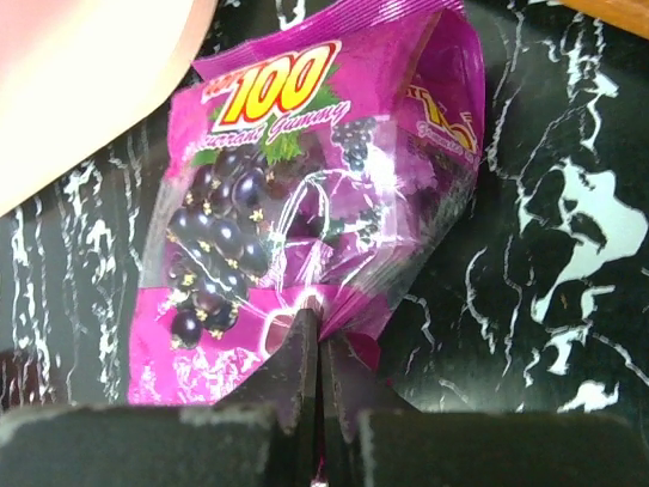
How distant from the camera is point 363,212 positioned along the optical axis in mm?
135

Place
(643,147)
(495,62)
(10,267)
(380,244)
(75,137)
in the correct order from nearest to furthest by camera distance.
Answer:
1. (380,244)
2. (643,147)
3. (495,62)
4. (75,137)
5. (10,267)

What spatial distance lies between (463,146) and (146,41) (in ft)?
0.673

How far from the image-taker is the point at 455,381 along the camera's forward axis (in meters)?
0.187

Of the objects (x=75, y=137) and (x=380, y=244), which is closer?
(x=380, y=244)

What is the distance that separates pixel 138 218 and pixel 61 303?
0.393 feet

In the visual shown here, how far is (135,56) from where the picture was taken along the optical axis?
274 millimetres

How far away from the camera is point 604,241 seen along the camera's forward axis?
16.0 cm

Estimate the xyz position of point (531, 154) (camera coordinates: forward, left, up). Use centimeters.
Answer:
(17.5, -7.7, 3.3)

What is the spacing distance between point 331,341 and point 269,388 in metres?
0.038

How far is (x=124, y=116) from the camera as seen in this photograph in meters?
0.290

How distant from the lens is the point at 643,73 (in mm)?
156

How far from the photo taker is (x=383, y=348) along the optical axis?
8.12 inches

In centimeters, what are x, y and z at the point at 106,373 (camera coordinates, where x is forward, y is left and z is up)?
(33.0, 15.6, -9.3)

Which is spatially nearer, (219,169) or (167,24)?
(219,169)

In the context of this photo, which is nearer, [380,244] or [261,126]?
[380,244]

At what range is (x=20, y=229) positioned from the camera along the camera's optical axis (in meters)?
0.414

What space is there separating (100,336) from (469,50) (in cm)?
30.5

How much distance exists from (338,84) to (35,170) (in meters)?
0.299

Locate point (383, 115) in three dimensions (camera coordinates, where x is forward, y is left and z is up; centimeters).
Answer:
(13.5, -1.7, 3.6)

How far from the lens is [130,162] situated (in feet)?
1.051

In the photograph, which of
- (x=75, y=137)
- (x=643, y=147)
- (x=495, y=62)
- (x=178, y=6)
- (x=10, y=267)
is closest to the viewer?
(x=643, y=147)

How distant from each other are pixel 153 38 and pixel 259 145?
0.154 m
